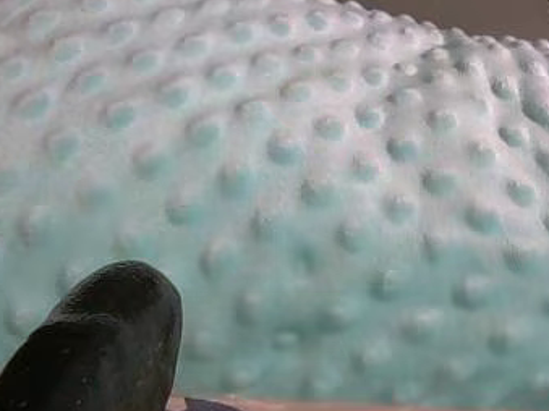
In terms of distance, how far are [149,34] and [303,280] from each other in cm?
10.4

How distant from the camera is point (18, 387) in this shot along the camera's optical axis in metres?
0.069

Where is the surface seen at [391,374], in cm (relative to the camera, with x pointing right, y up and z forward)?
(3.6, -5.3, 20.0)

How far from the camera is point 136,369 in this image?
83mm

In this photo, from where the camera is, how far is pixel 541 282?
19.2cm

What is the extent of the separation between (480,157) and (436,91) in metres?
0.037

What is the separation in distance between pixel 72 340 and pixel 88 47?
16.4 cm

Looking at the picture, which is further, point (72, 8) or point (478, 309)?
point (72, 8)

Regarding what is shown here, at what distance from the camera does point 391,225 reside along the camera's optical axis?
198 mm

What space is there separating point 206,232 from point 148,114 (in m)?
0.040

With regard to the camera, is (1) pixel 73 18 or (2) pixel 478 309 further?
(1) pixel 73 18

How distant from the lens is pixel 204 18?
0.833 feet

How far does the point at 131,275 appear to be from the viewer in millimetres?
98

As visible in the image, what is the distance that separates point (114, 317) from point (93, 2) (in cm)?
20.1

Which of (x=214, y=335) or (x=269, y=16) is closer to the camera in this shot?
(x=214, y=335)

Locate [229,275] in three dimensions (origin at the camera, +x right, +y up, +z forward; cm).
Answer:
(-1.3, -2.1, 19.5)

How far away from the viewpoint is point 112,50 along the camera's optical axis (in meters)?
0.228

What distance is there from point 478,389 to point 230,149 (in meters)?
0.108

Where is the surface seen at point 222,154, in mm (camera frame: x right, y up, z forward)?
(-15, 15, 204)

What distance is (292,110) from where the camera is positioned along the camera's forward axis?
0.222 metres

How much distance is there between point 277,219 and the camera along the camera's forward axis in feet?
0.650
